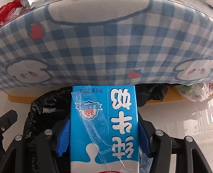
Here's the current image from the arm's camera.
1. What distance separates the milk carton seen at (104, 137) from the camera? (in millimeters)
88mm
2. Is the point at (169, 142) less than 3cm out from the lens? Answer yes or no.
No
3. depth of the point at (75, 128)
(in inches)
3.6in
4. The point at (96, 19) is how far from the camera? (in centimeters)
9.1cm
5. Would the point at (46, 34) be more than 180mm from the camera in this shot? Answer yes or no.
No
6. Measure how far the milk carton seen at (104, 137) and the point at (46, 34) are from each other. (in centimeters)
12.4cm
